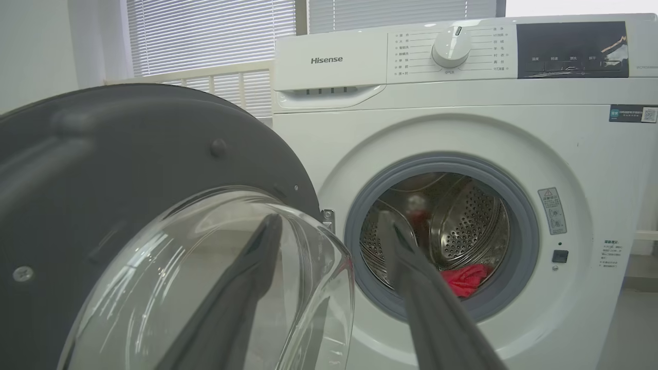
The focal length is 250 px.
What is the distance between the camera and the spot at (x=509, y=95)?
[1] 78.8 cm
[2] 36.9 cm
[3] 168.1 cm
Answer: 2
What is the distance between the camera and the spot at (x=541, y=262)?
[1] 27.4 cm
[2] 41.2 cm
[3] 18.2 cm
[4] 12.1 cm
Answer: 2
What is the distance between the camera and the spot at (x=390, y=322)?
[1] 91.6 cm
[2] 321.8 cm
[3] 171.7 cm
[4] 48.9 cm
Answer: 4
What is the distance between the camera and the spot at (x=492, y=22)?
[1] 36.4 cm
[2] 11.2 cm
[3] 20.2 cm
Answer: 1
What is the distance between the camera and the spot at (x=401, y=103)?
[1] 40.4 cm
[2] 8.4 cm
[3] 88.7 cm
[4] 18.4 cm
Answer: 1
What is the distance between the camera and the spot at (x=157, y=155)?
[1] 28.9 cm
[2] 103.8 cm
[3] 54.8 cm
[4] 15.3 cm
Answer: 4
Give the depth of the spot at (x=397, y=126) relative to the camera.
[1] 73.1 cm
[2] 23.7 cm
[3] 41.6 cm
Answer: 3
Could you tell me how far apart the spot at (x=509, y=95) and the spot at (x=157, y=155) really are?
[1] 75.6 cm
[2] 45.0 cm
[3] 26.8 cm
Answer: 2
